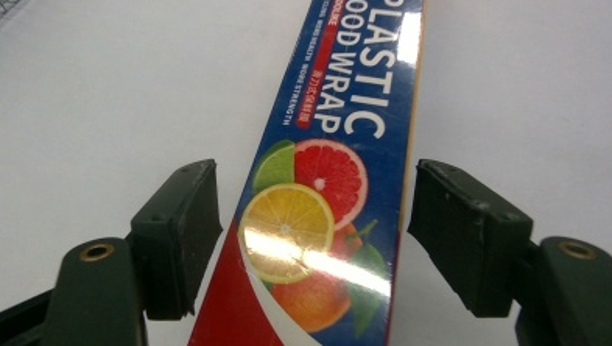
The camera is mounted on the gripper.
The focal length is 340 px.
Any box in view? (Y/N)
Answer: Y
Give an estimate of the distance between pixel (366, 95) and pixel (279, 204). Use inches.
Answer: roughly 2.1 inches
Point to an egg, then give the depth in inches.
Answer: no egg in this image
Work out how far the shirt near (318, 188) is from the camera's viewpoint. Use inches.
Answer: not found
